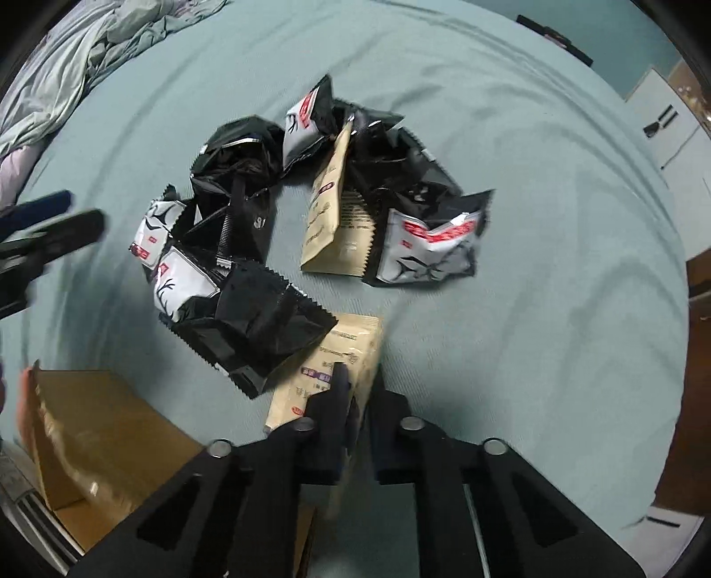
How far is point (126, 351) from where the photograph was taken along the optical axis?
0.356ft

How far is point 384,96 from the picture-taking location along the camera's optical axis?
0.484 feet

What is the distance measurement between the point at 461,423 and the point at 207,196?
0.162m

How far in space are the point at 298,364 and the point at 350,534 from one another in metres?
0.088

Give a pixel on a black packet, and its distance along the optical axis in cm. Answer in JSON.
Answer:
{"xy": [257, 329], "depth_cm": 9.5}

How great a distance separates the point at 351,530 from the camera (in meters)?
0.095

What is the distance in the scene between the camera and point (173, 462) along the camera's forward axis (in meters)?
0.090

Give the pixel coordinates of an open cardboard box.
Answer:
(102, 422)

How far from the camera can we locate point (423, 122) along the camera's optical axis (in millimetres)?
143

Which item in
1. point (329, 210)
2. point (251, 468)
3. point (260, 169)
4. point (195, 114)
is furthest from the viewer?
point (195, 114)

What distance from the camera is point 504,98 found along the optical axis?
0.520ft

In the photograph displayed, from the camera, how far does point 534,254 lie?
0.413 ft

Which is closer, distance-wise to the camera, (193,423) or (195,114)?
(193,423)

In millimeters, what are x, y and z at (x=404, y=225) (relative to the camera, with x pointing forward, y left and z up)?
(95, -18, 27)

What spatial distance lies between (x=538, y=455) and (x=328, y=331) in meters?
0.127

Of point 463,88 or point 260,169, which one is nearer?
point 260,169

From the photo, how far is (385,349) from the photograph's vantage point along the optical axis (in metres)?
0.114

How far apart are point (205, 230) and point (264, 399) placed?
0.271ft

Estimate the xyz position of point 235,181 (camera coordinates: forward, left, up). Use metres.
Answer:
(0.118, 0.060, 0.060)
